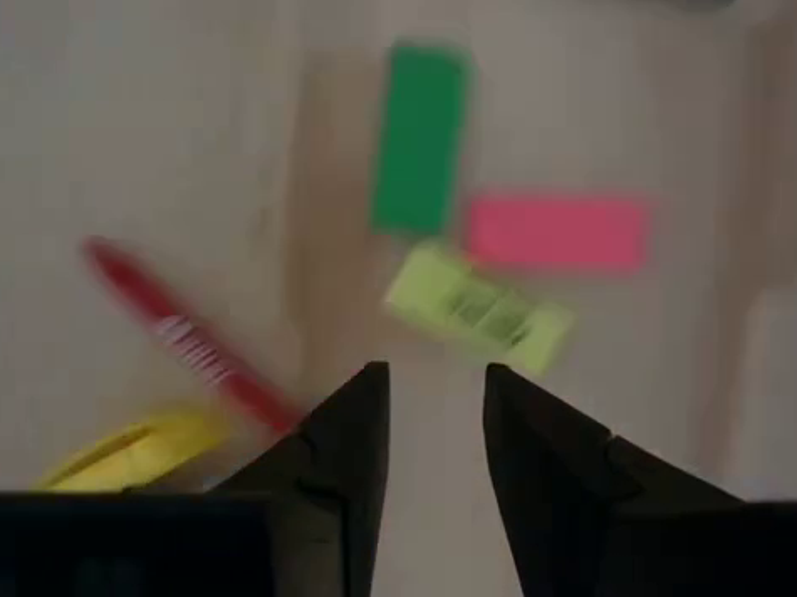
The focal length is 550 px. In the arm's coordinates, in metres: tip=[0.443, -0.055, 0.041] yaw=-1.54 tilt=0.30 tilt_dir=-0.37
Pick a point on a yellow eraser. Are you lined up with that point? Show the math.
Yellow eraser: at (470, 311)
Where the gripper would land: (410, 355)
Offset right in the picture ≈ 0.016 m
Offset up in the picture ≈ 0.014 m
Picture right, in the arm's axes = (cos(yaw), sin(yaw)) = (cos(-1.54), sin(-1.54)) = (0.031, -1.000)
Picture up, in the arm's axes = (-sin(yaw), cos(yaw)) = (1.000, 0.031)
Move = offset right × picture right + offset up × picture up = 0.016 × (0.031, -1.000) + 0.014 × (1.000, 0.031) = (0.014, -0.016) m
Target = tip + move = (0.443, -0.055) + (0.014, -0.016) = (0.457, -0.071) m
Length of the move = √(0.014² + (-0.016)²) = 0.021 m
Lined up (within 0.02 m)? 0.021 ≥ 0.02, so no
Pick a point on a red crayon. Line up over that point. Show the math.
Red crayon: at (165, 317)
Where the gripper would land: (410, 355)
Offset right in the picture ≈ -0.066 m
Offset up in the picture ≈ 0.013 m
Picture right, in the arm's axes = (cos(yaw), sin(yaw)) = (cos(-1.54), sin(-1.54)) = (0.031, -1.000)
Picture up, in the arm's axes = (-sin(yaw), cos(yaw)) = (1.000, 0.031)
Move = offset right × picture right + offset up × picture up = -0.066 × (0.031, -1.000) + 0.013 × (1.000, 0.031) = (0.011, 0.066) m
Target = tip + move = (0.443, -0.055) + (0.011, 0.066) = (0.454, 0.011) m
Length of the move = √(0.011² + 0.066²) = 0.067 m
Lined up already (within 0.02 m)? 0.067 ≥ 0.02, so no
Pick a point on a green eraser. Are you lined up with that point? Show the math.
Green eraser: at (430, 69)
Where the gripper would land: (410, 355)
Offset right in the picture ≈ 0.004 m
Offset up in the picture ≈ 0.077 m
Picture right, in the arm's axes = (cos(yaw), sin(yaw)) = (cos(-1.54), sin(-1.54)) = (0.031, -1.000)
Picture up, in the arm's axes = (-sin(yaw), cos(yaw)) = (1.000, 0.031)
Move = offset right × picture right + offset up × picture up = 0.004 × (0.031, -1.000) + 0.077 × (1.000, 0.031) = (0.077, -0.002) m
Target = tip + move = (0.443, -0.055) + (0.077, -0.002) = (0.520, -0.057) m
Length of the move = √(0.077² + (-0.002)²) = 0.077 m
Lined up (within 0.02 m)? 0.077 ≥ 0.02, so no
